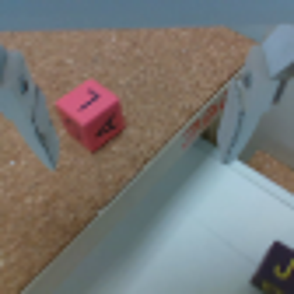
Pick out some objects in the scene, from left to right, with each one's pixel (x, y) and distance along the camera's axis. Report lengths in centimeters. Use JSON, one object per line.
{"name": "pink letter cube", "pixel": [89, 113], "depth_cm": 26.6}
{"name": "black letter cube", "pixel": [274, 274], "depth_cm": 31.7}

